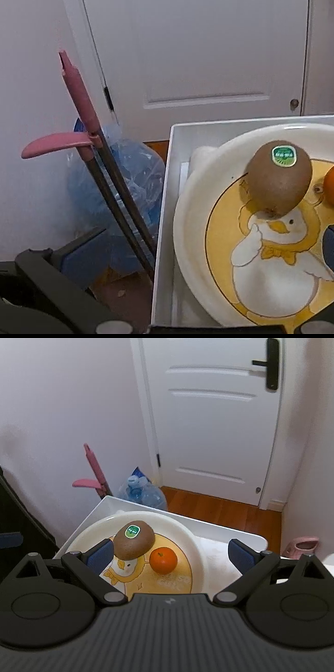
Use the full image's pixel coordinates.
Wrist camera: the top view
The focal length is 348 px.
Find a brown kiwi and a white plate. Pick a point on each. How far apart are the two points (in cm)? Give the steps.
Brown kiwi: at (280, 177), depth ~ 25.5 cm
White plate: at (196, 201), depth ~ 25.7 cm
Offset in the image plane ~ 6.5 cm
Depth offset = 25.7 - 25.5 = 0.2 cm
Total distance = sqrt(offset in the image plane**2 + depth offset**2) = sqrt(6.5**2 + 0.2**2) = 6.5 cm
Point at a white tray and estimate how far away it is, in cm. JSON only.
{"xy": [162, 224], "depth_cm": 22.9}
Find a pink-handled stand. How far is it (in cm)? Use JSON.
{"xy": [82, 116], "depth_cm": 41.1}
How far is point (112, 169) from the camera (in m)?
0.49
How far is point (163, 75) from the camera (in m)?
1.27
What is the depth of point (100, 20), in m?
1.10
